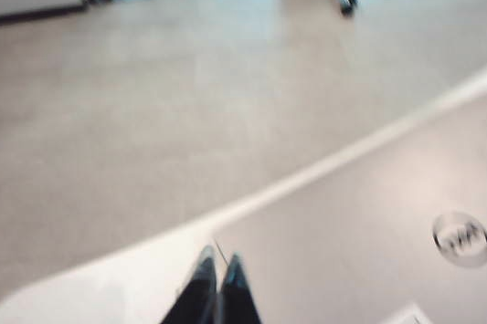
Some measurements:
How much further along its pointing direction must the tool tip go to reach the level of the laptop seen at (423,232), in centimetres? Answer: About 17.4 centimetres.
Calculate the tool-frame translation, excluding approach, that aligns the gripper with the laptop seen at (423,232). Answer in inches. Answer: It's 5.3 inches right and 6.5 inches down in the gripper's frame.
